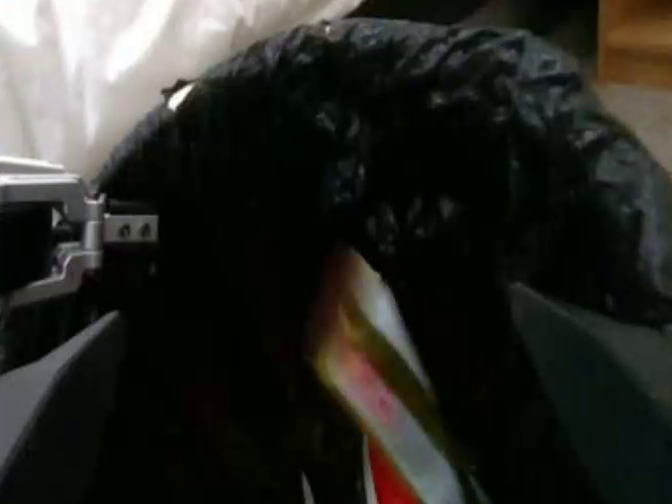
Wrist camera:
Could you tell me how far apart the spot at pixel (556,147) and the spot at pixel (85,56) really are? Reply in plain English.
It comes to 47.0 cm.

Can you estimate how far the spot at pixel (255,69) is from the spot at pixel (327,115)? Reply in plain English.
Roughly 3.7 cm in a straight line.

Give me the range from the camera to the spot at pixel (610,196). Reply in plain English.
Looks like 15.4 cm.

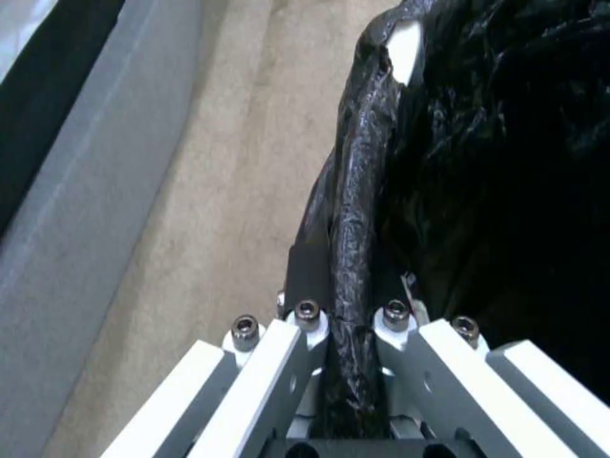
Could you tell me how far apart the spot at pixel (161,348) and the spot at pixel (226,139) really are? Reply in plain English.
It comes to 31.4 cm.

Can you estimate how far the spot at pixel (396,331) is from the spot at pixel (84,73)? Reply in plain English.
Roughly 49.0 cm in a straight line.

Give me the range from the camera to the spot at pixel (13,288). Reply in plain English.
Looks like 32.8 cm.

